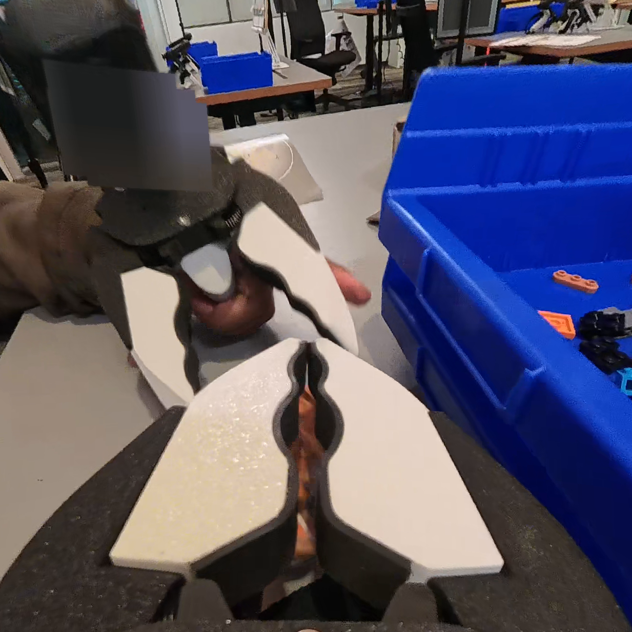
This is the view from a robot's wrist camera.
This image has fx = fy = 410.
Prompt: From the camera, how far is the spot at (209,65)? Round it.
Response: 175 centimetres

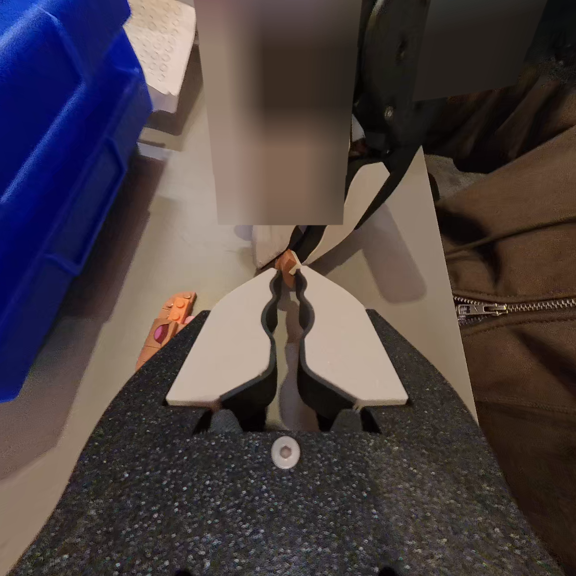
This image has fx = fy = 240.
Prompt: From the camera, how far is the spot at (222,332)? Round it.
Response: 8 centimetres

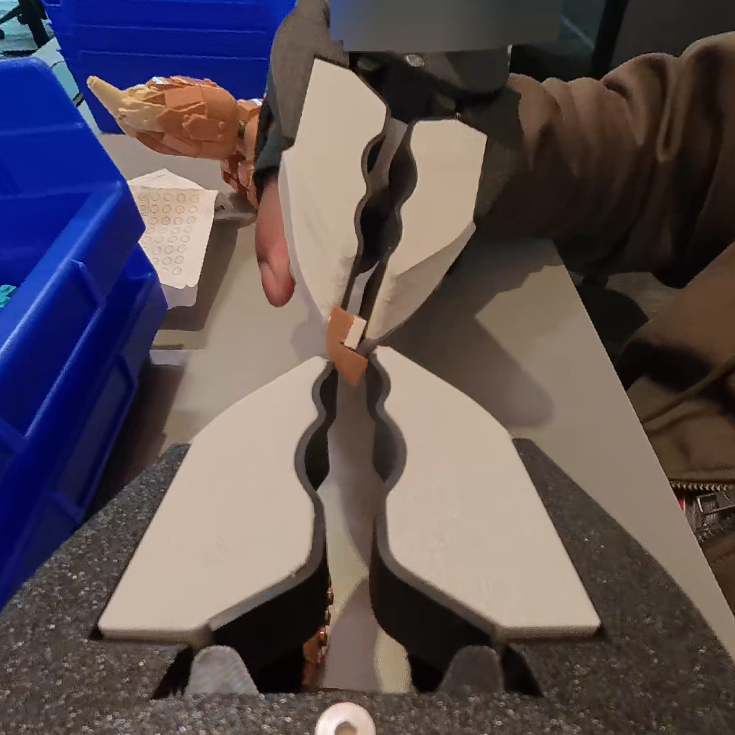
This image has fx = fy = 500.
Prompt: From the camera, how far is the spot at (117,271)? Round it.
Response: 23 centimetres

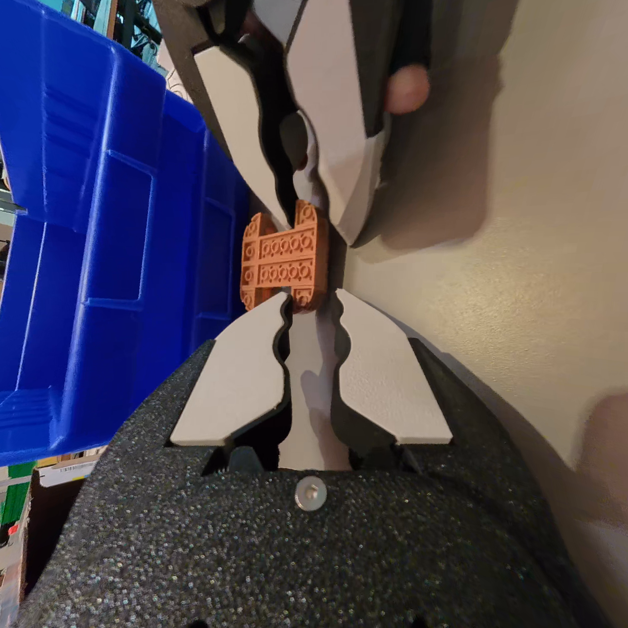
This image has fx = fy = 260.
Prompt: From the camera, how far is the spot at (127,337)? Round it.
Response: 13 centimetres

